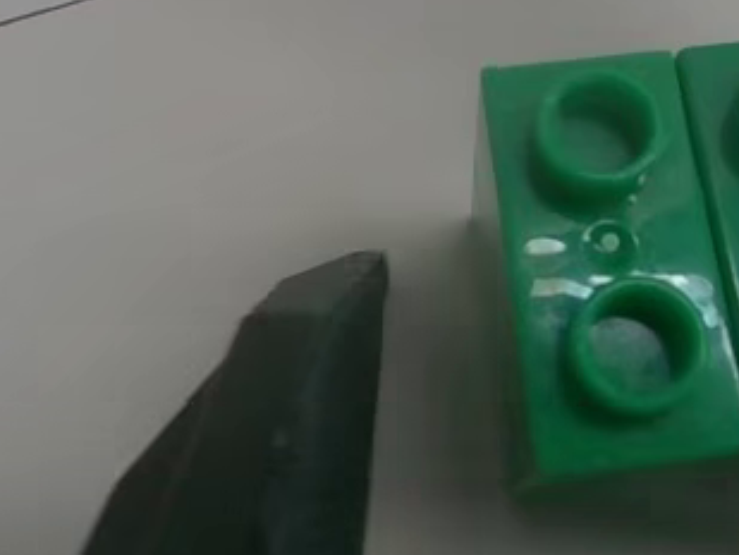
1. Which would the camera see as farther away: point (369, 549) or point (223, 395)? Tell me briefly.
Between point (369, 549) and point (223, 395), the object deeper in the scene is point (369, 549).
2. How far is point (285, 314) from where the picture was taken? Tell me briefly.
The camera is separated from point (285, 314) by 8.3 cm.
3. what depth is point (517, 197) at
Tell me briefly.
The distance from the camera to point (517, 197) is 7.8 cm.
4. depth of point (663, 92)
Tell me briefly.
The distance from the camera to point (663, 92) is 7.8 cm.
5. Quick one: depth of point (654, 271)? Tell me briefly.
Looking through the camera, point (654, 271) is about 7.5 cm away.
